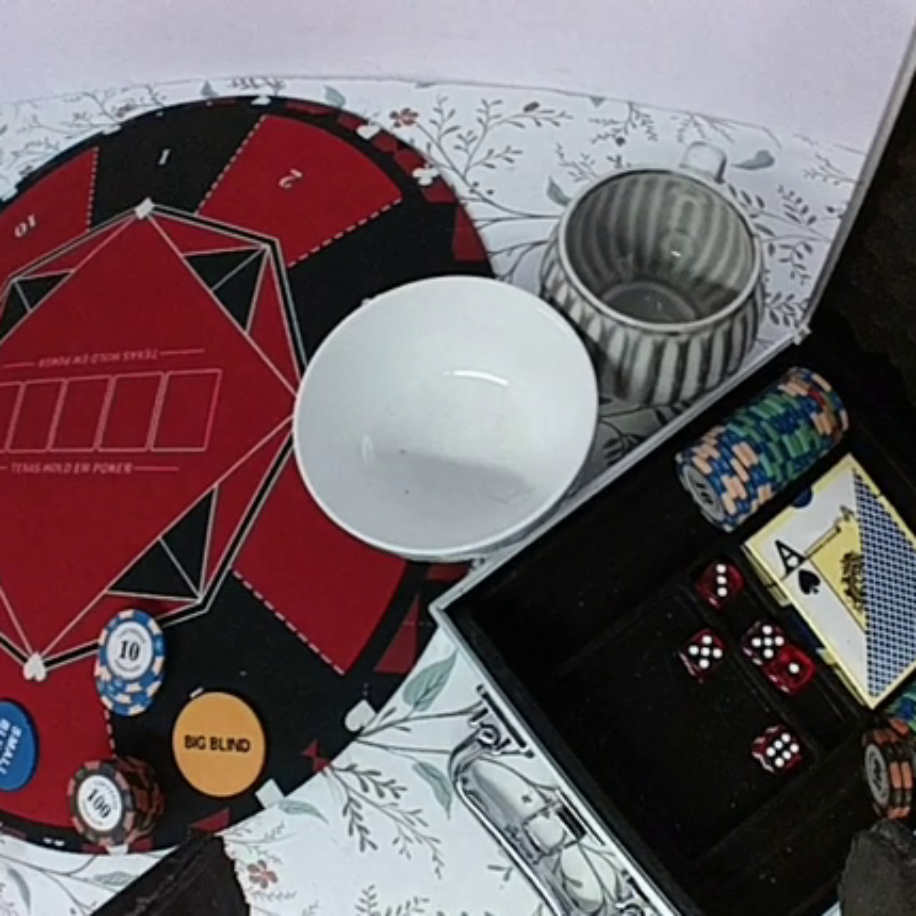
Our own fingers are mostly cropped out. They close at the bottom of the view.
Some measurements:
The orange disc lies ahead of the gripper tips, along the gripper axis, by 7 inches.
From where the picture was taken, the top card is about 11 inches away.
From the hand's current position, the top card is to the right.
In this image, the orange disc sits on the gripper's left.
